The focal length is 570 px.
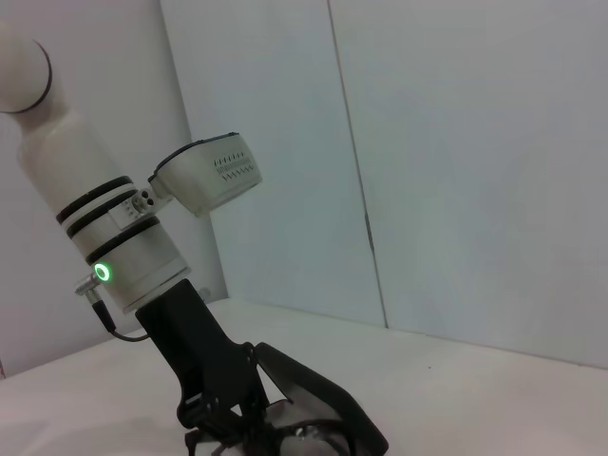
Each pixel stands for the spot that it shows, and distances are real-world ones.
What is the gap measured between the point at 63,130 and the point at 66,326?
61.3 cm

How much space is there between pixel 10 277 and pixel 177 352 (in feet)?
1.956

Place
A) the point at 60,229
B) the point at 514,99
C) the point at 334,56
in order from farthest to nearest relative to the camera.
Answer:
the point at 60,229 > the point at 334,56 > the point at 514,99

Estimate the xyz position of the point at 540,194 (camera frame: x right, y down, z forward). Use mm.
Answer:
(213, -34, 540)

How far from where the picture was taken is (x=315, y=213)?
2.665 feet

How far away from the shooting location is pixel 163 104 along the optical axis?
3.453ft

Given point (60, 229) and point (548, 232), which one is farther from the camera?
point (60, 229)

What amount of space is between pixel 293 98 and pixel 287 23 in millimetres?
96

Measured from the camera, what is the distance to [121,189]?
16.43 inches

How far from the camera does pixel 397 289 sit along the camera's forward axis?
721 mm

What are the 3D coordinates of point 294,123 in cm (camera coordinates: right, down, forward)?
(-2.2, -14.9, 79.8)

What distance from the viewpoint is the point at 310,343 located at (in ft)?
2.506

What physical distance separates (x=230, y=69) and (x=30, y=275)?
44.6 cm

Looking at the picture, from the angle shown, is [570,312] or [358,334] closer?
[570,312]

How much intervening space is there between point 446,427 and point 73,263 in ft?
2.239

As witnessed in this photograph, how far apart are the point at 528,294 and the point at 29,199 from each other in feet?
2.429

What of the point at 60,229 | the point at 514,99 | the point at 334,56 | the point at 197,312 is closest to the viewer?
the point at 197,312

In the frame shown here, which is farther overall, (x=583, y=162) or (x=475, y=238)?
(x=475, y=238)

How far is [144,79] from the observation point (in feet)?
3.380

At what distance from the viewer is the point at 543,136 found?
523 millimetres

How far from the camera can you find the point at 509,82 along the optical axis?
53.5 centimetres

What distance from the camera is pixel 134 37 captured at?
1.020m

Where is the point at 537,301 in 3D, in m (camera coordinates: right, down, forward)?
(0.224, 0.070, 0.573)
